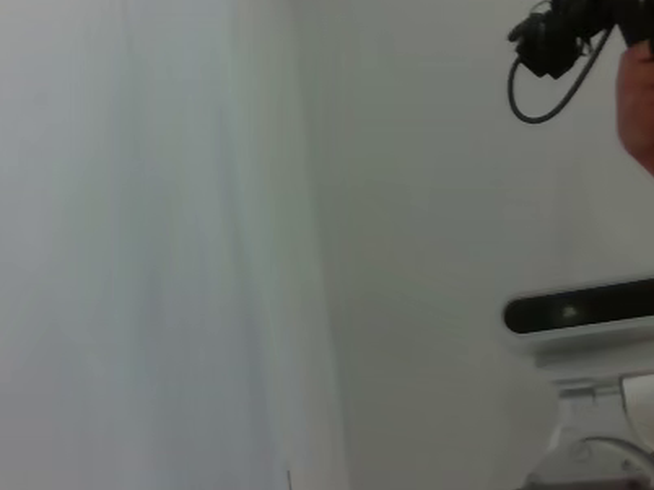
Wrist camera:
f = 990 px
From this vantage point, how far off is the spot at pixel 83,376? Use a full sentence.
The distance between the camera and the spot at pixel 83,376 comes out to 79.8cm.
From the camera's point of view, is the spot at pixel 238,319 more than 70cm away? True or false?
True.
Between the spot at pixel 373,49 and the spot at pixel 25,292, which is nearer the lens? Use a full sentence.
Of the spot at pixel 373,49 and the spot at pixel 25,292, the one nearer the lens is the spot at pixel 25,292.
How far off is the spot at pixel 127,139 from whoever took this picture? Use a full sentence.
The z-distance from the camera to the spot at pixel 127,139 is 95.1cm.
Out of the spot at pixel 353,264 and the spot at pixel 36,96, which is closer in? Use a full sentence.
Between the spot at pixel 353,264 and the spot at pixel 36,96, the one that comes first in depth is the spot at pixel 36,96.
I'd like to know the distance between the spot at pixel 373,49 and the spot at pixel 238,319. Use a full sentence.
distance from the spot at pixel 373,49 to the spot at pixel 238,319 is roughly 61.3cm
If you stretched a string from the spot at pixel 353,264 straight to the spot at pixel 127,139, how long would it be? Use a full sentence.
The spot at pixel 127,139 lies at a distance from the spot at pixel 353,264 of about 68.8cm.
